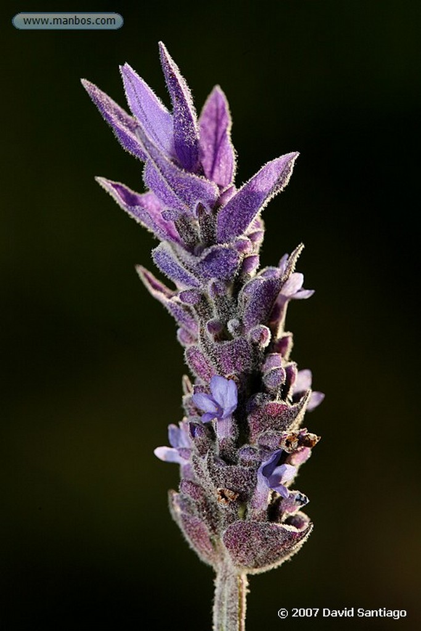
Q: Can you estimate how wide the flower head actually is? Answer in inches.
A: approximately 0.5 inches
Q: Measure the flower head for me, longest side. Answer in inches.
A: approximately 2.1 inches
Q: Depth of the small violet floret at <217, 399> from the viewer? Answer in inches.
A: approximately 3.9 inches
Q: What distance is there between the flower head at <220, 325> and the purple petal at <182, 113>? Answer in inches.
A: approximately 0.8 inches
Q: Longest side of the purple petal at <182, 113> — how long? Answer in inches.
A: approximately 0.5 inches
